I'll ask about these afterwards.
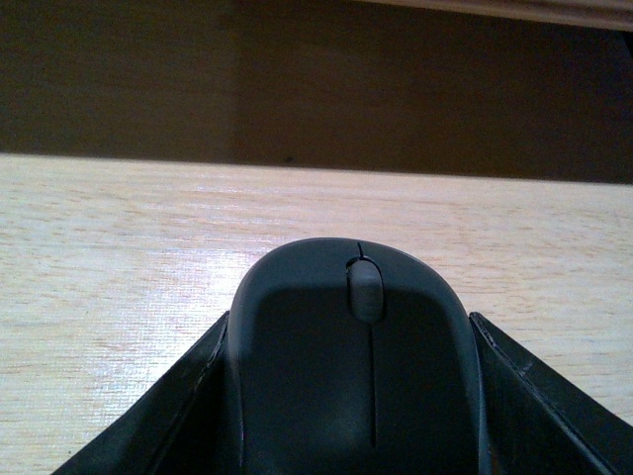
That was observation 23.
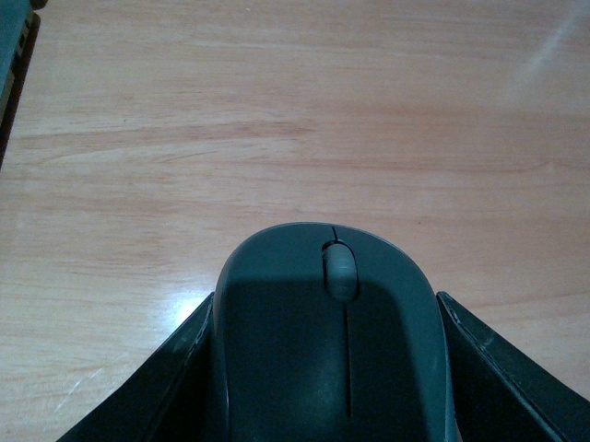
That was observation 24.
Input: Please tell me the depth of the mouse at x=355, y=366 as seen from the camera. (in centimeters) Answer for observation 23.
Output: 8.0
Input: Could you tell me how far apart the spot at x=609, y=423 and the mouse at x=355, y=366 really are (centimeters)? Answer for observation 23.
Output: 4.3
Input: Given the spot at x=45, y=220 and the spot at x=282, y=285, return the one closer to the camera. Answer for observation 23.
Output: spot at x=282, y=285
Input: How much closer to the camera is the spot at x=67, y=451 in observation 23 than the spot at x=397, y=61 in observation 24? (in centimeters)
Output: 11.0
